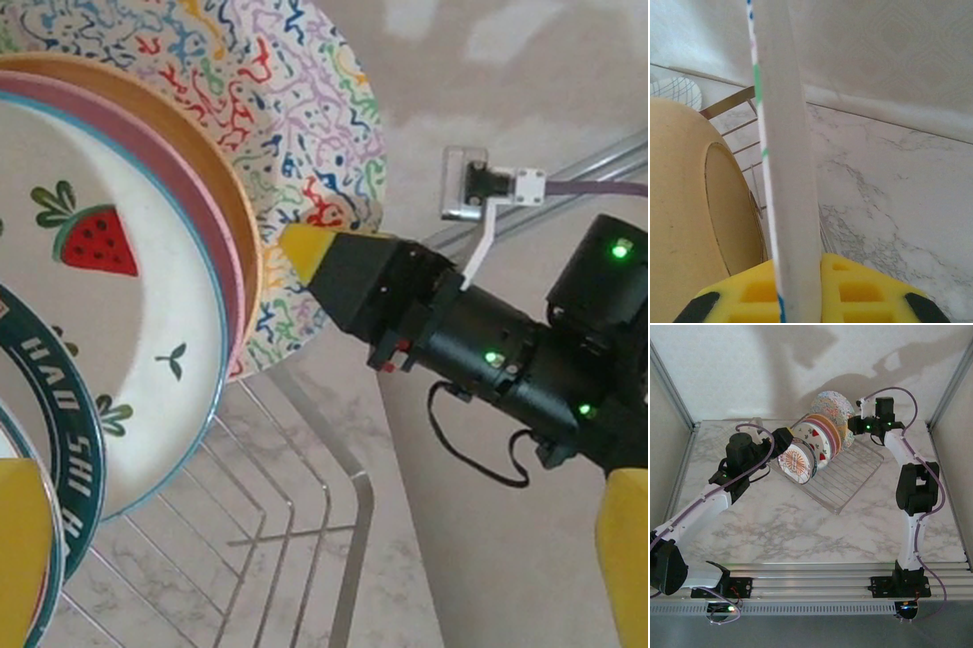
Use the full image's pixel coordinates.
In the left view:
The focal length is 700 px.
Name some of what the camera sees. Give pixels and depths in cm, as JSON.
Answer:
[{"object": "fruit plate", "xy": [22, 217], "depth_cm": 28.3}]

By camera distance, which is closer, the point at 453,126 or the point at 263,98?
the point at 263,98

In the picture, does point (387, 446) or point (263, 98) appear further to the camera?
point (387, 446)

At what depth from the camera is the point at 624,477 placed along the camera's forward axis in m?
0.089

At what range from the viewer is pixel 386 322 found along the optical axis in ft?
1.250

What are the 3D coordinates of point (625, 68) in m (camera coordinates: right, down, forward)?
(0.279, -0.236, 0.628)

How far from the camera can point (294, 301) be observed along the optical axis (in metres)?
0.419

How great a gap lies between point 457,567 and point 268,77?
23.52 inches

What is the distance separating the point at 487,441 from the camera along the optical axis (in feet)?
2.619

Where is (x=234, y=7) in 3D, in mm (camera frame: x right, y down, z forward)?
(-48, -171, 367)

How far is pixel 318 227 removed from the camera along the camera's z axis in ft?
1.278

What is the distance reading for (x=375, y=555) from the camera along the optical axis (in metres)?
0.684

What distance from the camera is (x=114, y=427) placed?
1.067ft

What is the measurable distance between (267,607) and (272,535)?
2.63 inches

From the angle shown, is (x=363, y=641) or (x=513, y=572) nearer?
(x=363, y=641)

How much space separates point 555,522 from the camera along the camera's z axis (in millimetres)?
735

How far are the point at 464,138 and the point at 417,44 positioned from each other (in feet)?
0.498
